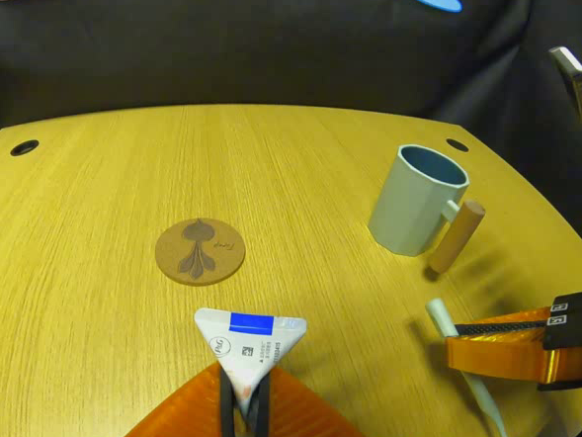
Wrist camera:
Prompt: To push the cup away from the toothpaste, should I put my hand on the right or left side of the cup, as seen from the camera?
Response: left

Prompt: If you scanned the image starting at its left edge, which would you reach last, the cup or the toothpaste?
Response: the cup

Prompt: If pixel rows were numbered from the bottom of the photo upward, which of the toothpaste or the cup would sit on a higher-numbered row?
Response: the cup

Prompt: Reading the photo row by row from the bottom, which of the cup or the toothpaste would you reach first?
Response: the toothpaste

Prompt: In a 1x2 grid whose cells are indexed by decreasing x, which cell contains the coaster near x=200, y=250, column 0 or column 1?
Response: column 1

